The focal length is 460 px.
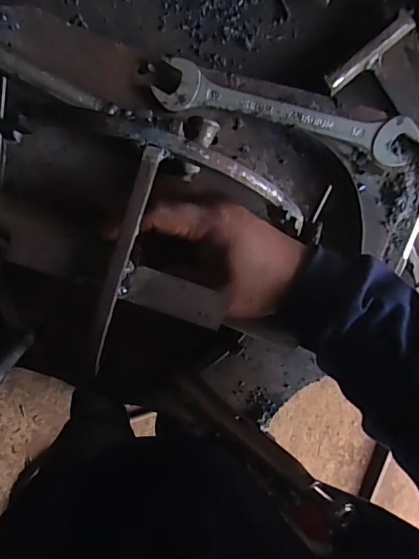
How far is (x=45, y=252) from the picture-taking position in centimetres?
27.9

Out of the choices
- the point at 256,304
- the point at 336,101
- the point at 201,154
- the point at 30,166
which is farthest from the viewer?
the point at 336,101

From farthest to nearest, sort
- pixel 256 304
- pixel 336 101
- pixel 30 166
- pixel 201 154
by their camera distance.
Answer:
1. pixel 336 101
2. pixel 30 166
3. pixel 256 304
4. pixel 201 154

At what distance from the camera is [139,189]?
27.2 cm

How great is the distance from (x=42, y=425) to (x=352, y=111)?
1087 mm

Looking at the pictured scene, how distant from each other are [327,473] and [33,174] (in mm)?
1208

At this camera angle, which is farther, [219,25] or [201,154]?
[219,25]

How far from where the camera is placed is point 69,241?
0.938 feet

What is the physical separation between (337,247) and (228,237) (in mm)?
140

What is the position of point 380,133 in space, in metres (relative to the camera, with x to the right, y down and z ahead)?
(0.134, -0.114, 0.396)

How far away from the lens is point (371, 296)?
30.1 cm

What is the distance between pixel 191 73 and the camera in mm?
383

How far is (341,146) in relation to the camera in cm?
40.2

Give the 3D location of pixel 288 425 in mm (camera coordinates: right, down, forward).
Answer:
(217, 409, 1268)

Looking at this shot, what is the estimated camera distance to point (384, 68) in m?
0.426

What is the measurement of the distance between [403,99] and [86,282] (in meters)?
0.326

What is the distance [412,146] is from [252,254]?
0.227 m

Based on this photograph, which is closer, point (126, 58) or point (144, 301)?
point (144, 301)

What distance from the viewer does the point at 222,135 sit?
0.398 m

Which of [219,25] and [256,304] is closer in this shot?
[256,304]

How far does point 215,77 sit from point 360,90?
0.411 feet

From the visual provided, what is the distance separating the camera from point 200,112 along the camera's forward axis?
1.283 ft

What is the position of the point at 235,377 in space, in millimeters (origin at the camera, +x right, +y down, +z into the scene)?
(21, 86, 396)
